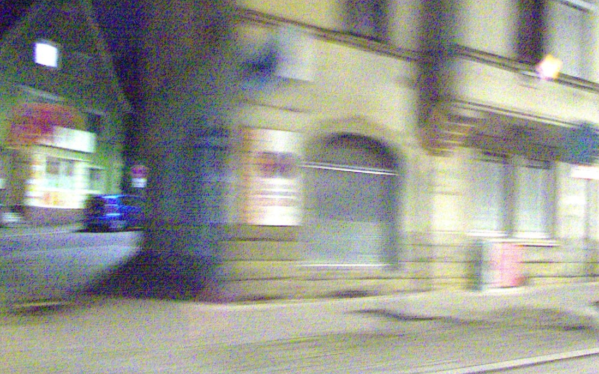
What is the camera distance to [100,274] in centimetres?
1079

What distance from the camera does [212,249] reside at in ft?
30.4

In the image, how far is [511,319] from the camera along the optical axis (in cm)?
753

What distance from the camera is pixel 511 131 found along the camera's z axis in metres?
11.2

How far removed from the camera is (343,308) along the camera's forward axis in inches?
319

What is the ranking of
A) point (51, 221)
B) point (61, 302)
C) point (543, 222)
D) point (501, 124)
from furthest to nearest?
point (51, 221) → point (543, 222) → point (501, 124) → point (61, 302)

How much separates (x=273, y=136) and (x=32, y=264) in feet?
20.2

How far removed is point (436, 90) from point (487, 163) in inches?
88.1

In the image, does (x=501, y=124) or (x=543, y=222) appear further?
(x=543, y=222)

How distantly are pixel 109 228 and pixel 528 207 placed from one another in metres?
18.3

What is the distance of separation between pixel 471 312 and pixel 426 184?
2.98 meters

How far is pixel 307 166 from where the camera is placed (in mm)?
9544

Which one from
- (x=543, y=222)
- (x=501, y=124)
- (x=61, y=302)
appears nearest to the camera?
(x=61, y=302)

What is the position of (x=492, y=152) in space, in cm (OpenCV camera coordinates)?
(421, -72, 1137)

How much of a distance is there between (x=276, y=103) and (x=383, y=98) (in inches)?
84.2

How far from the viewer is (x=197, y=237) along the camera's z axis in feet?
36.3

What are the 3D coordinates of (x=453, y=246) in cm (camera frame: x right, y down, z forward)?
(309, 113, 1049)

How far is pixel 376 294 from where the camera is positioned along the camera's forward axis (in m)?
9.53

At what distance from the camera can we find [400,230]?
1005cm

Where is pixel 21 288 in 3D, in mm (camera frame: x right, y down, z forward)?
(-4448, 1576, 9053)

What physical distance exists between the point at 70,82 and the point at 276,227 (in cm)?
2497

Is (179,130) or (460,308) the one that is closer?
(460,308)

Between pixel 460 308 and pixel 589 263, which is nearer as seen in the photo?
pixel 460 308
